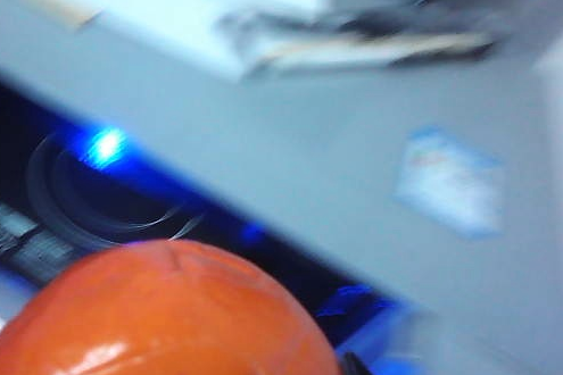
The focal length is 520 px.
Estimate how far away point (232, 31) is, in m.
0.313
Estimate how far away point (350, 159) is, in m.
0.267
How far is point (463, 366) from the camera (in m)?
0.204
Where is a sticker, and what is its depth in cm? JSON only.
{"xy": [449, 181], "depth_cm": 27.8}
